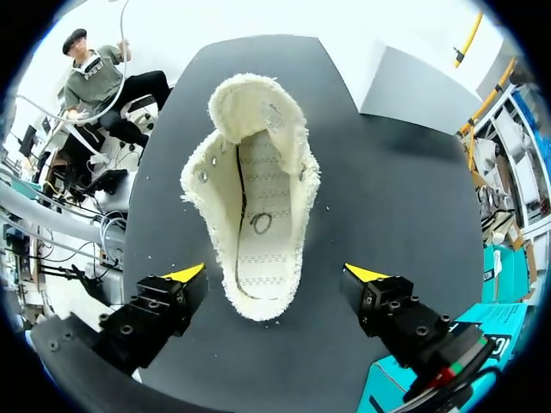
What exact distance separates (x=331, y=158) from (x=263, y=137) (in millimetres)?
97

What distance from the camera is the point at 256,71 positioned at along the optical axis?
30.2 centimetres

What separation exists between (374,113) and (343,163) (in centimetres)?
13.3

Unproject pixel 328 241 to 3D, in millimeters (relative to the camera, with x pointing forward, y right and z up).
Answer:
(201, 60, -42)

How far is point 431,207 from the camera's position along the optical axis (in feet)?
0.68

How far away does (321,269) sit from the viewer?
0.629 ft

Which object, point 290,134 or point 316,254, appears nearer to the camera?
point 290,134

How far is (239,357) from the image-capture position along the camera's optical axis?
6.26 inches

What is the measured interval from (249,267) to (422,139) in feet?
1.20

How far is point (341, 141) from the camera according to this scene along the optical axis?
9.49 inches

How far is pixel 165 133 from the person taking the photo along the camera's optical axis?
25.9 cm

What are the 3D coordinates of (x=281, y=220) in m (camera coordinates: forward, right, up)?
(0.198, 0.006, -0.017)

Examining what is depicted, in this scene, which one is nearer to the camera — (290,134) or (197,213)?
(290,134)

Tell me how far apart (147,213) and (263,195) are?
0.575ft

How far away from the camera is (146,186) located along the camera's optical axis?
0.23 metres

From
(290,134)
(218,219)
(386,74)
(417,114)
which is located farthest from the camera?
(417,114)

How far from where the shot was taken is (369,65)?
18.5 cm

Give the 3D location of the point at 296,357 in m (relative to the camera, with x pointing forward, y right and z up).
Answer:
(0.158, 0.024, -0.182)

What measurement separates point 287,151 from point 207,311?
0.645 feet

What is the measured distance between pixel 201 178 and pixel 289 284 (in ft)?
0.37

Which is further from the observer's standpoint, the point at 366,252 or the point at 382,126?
the point at 382,126

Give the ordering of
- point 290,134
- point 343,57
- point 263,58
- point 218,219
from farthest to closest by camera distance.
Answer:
point 263,58 → point 343,57 → point 218,219 → point 290,134

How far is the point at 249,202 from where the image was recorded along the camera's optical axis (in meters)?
0.21
